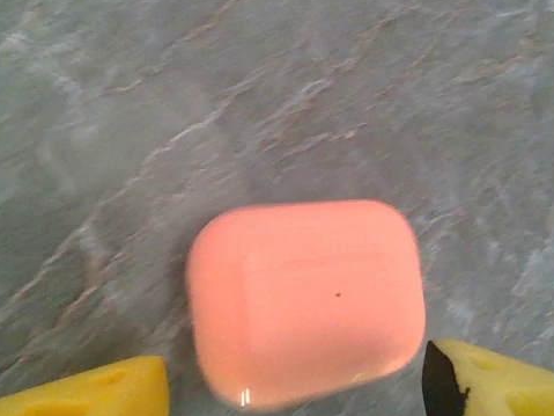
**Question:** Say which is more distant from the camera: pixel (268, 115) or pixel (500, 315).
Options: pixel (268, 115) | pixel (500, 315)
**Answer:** pixel (500, 315)

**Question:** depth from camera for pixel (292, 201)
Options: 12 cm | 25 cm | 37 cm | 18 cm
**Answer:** 12 cm

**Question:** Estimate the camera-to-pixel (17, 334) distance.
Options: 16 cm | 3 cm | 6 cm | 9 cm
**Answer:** 9 cm

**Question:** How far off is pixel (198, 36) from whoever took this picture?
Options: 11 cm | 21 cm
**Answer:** 11 cm

